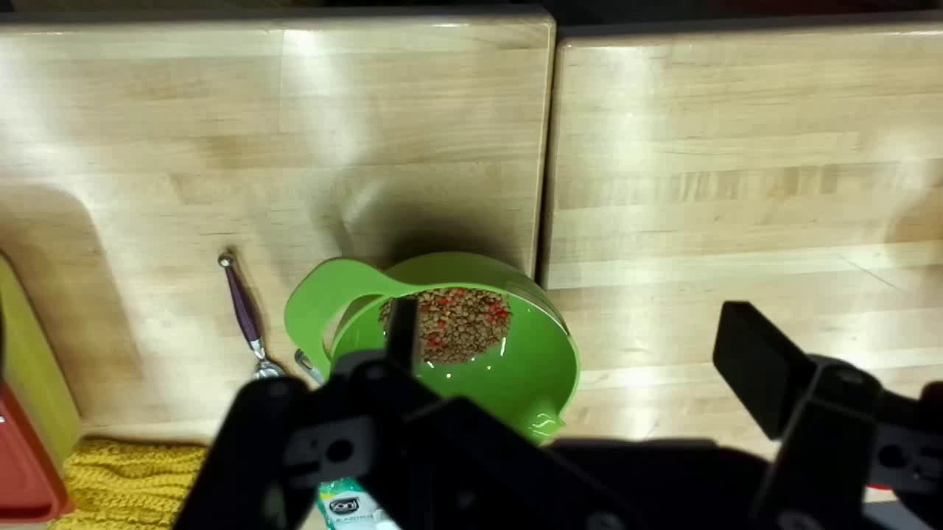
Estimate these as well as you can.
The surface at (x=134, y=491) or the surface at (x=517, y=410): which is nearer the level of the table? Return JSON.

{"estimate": "surface at (x=134, y=491)"}

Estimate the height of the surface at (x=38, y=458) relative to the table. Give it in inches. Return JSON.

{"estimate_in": 2.9}

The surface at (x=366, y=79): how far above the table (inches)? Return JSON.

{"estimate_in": 0.0}

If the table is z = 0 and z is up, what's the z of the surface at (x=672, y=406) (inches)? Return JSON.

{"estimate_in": 0.0}

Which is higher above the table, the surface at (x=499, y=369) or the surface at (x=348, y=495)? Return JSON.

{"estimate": "surface at (x=348, y=495)"}

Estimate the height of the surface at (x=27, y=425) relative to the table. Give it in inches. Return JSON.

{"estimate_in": 2.7}

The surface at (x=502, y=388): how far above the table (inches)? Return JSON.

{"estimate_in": 1.3}

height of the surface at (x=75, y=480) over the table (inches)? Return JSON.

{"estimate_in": 0.7}

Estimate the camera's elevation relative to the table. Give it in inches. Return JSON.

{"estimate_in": 14.2}

